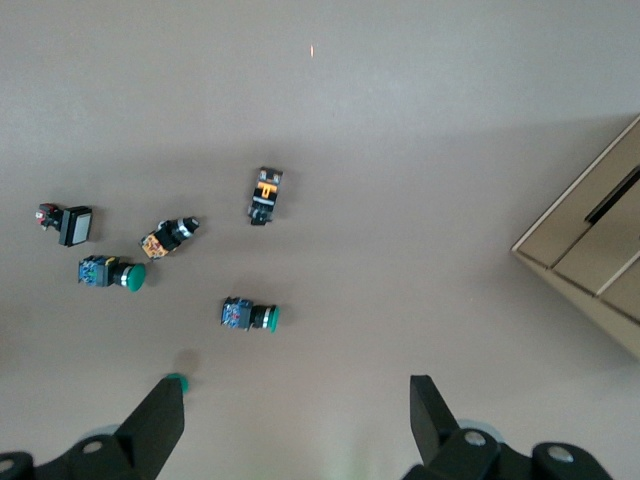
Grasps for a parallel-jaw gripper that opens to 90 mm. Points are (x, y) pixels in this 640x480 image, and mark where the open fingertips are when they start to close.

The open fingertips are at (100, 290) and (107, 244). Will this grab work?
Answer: Yes

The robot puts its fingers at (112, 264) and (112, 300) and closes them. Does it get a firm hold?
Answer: No

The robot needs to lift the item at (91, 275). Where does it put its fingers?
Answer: [[116, 251], [116, 287]]

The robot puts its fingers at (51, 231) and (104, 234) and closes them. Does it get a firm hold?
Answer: No

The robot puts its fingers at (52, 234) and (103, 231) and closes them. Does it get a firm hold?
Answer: No

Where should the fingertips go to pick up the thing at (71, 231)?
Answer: [[76, 253], [82, 194]]

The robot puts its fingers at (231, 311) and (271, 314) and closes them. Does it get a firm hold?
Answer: No

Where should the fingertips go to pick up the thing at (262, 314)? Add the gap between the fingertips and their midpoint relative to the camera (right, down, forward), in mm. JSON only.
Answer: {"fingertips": [[221, 302], [280, 319]], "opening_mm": 90, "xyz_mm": [-104, 102, 567]}

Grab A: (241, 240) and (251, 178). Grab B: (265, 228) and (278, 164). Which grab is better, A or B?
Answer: B

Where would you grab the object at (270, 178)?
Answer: [[247, 191], [283, 202]]

